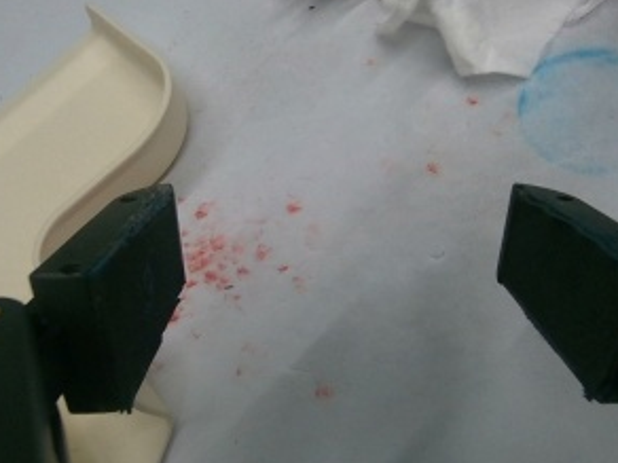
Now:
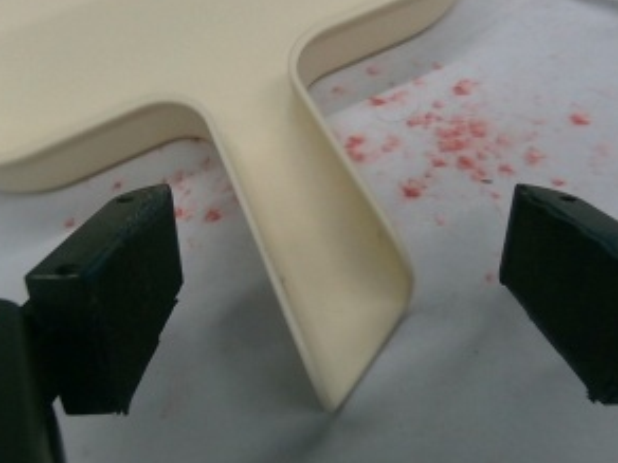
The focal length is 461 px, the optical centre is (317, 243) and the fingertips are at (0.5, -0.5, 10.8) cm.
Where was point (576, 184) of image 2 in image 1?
[297, 265]
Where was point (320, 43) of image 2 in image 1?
[64, 223]
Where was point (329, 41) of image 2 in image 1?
[72, 218]
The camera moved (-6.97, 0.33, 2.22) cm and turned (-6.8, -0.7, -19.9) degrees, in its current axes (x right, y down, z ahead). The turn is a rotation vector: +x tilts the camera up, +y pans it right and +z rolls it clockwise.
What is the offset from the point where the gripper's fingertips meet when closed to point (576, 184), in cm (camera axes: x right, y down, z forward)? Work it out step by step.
Match in image 1: (297, 265)
Lens distortion: small
Without the rotation = (297, 265) rotated by (6.8, 0.7, 19.9) degrees = (306, 204)
Parallax in x = 306 − 576 = -270 px
Pixels from centre = 306 − 317 = -11 px
Depth = (focal length × move right − pixels from centre × move ahead) ÷ parallax = (461 × (-6.97) − (-11) × 2.22) ÷ (-270) = (-3213.17 − (-24.42)) ÷ (-270) = -3188.75 ÷ (-270) = 11.8 cm
Right of the camera = (x − centre x) × depth ÷ focal length = (576 − 317) × 11.8 ÷ 461 = 6.6 cm
Down from the camera = (y − centre y) × depth ÷ focal length = (184 − 243) × 11.8 ÷ 461 = -1.5 cm
From the fingertips = (right, down, depth) − fingertips = (6.6, -1.5, 11.8) − (0.5, -0.5, 10.8) = (6.1, -1.0, 1.0) cm
Is that point where the fingertips would close? no
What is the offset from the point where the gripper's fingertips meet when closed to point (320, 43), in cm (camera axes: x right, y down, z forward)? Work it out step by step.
Match in image 1: (64, 223)
Lens distortion: small
Without the rotation = (64, 223) rotated by (6.8, 0.7, 19.9) degrees = (97, 83)
Parallax in x = 97 − 320 = -223 px
Pixels from centre = 97 − 317 = -220 px
Depth = (focal length × move right − pixels from centre × move ahead) ÷ parallax = (461 × (-6.97) − (-220) × 2.22) ÷ (-223) = (-3213.17 − (-488.4)) ÷ (-223) = -2724.77 ÷ (-223) = 12.2 cm
Right of the camera = (x − centre x) × depth ÷ focal length = (320 − 317) × 12.2 ÷ 461 = 0.1 cm
Down from the camera = (y − centre y) × depth ÷ focal length = (43 − 243) × 12.2 ÷ 461 = -5.3 cm
From the fingertips = (right, down, depth) − fingertips = (0.1, -5.3, 12.2) − (0.5, -0.5, 10.8) = (-0.4, -4.8, 1.4) cm
Is that point where the fingertips would close? no
